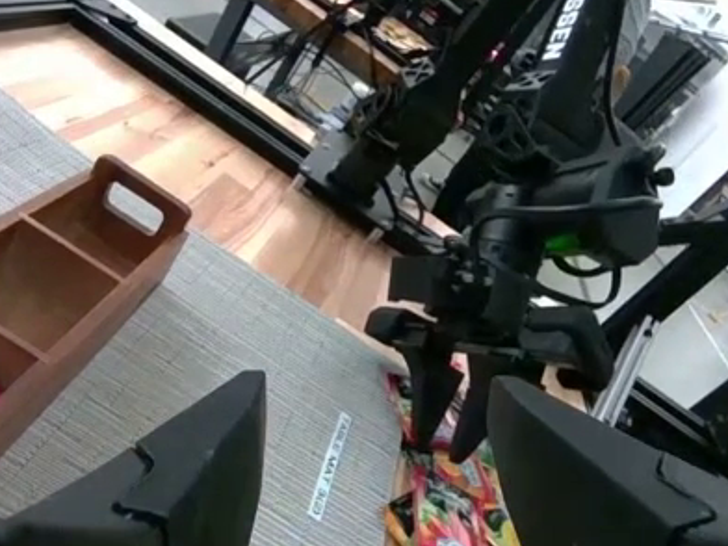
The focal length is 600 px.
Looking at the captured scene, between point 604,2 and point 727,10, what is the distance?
4612 millimetres

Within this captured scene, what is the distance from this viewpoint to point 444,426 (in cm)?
47.6

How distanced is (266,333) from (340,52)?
1331 millimetres

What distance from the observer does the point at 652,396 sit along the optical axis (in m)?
0.793

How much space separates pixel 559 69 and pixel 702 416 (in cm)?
61.9

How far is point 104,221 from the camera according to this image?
40.4 centimetres

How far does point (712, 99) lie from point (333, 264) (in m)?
4.529

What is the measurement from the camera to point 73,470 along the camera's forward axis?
0.932ft

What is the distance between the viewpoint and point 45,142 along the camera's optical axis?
0.473 m

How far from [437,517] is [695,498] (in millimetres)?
360

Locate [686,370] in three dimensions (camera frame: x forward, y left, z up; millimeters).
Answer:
(3554, -1874, -572)

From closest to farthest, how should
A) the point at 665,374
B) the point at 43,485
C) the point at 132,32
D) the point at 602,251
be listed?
the point at 43,485, the point at 602,251, the point at 132,32, the point at 665,374

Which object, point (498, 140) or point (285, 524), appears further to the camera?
point (498, 140)

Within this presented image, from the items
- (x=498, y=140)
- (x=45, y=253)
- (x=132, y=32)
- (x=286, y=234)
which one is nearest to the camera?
(x=45, y=253)

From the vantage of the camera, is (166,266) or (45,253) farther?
(166,266)

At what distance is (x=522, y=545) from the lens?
3.64 inches

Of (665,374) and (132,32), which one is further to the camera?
(665,374)

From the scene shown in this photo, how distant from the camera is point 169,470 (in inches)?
2.61

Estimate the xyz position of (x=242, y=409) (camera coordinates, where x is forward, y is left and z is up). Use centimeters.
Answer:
(8.5, 1.8, -2.0)

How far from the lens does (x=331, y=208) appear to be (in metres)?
0.704

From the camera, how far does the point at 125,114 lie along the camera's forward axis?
1.927 ft

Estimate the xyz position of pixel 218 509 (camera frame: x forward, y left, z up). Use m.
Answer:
(0.072, 0.018, -0.029)

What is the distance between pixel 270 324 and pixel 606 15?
1.130 feet
